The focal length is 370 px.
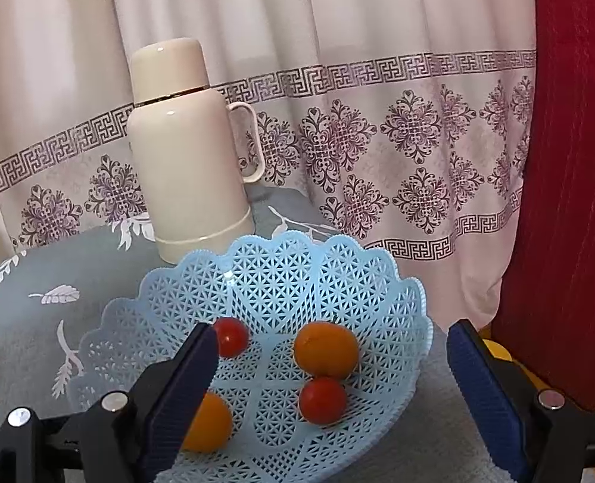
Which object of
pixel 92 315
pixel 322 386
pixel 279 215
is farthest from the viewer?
pixel 279 215

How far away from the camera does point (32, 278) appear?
42.9 centimetres

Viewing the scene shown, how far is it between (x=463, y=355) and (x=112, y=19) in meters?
0.658

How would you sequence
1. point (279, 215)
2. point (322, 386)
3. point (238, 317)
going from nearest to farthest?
point (322, 386) < point (238, 317) < point (279, 215)

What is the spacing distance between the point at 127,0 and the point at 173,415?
2.144ft

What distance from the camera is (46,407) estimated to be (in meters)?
0.220

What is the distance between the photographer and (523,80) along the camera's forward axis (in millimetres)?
760

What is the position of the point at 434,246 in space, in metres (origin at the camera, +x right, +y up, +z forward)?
(0.308, -0.013, 0.788)

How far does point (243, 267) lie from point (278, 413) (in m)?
0.127

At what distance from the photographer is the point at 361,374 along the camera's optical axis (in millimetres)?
206

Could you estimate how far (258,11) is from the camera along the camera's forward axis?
0.551 meters

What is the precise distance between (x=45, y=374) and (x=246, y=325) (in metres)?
0.196

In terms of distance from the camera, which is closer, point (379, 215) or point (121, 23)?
point (121, 23)

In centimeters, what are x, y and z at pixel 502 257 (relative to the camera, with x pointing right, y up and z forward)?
(56.7, -4.9, 90.4)

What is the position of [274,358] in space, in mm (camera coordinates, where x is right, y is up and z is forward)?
(-17, -80, 244)

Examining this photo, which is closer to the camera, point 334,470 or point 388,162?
point 334,470

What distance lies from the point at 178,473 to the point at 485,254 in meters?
0.917

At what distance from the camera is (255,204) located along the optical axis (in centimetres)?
52.0

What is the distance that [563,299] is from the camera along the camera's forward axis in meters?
0.784

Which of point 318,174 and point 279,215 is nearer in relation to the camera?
point 279,215

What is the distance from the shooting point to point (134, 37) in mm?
507

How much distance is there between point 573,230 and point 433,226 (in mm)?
394

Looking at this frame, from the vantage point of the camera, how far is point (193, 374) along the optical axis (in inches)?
3.67
